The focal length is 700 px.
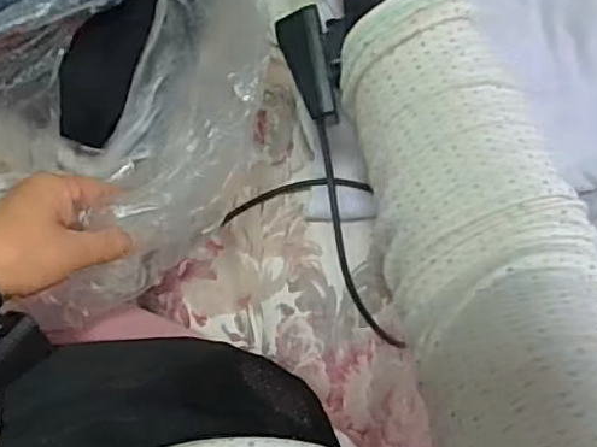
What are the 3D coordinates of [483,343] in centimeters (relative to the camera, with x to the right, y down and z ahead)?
(7.7, 5.2, 29.9)

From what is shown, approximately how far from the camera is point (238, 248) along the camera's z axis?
572 millimetres

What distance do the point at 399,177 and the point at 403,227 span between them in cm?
2.7

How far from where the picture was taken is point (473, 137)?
0.38 m

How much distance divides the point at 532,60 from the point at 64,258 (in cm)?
33.8

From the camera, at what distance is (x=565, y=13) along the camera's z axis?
0.50m

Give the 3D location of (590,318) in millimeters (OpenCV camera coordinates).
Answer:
(117, 40, 294)

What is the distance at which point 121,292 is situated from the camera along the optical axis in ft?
1.52

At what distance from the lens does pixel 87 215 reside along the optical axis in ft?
1.38

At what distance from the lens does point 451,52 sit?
0.40 metres

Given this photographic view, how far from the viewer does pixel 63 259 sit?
389mm

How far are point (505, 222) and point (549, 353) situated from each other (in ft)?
0.33

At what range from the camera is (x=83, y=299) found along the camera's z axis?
451mm

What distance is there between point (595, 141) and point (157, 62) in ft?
0.99

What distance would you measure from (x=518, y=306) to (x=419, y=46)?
0.17 meters

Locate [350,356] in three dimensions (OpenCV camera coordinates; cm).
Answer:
(4.1, 11.1, 57.4)

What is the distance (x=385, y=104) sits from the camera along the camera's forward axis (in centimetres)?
40.9
